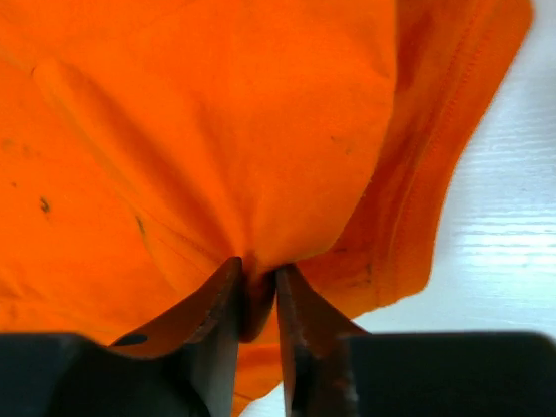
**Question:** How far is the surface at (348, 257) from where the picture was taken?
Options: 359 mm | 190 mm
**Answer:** 190 mm

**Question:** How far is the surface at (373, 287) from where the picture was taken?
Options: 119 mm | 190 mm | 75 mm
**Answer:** 190 mm

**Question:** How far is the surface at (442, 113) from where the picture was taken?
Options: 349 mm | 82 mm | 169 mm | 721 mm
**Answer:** 169 mm

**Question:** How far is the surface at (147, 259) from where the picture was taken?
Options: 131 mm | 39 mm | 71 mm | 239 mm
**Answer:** 239 mm

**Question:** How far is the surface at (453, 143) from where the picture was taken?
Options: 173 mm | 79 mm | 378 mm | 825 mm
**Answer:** 173 mm

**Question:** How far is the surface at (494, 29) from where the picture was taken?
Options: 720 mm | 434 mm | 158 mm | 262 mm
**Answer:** 158 mm

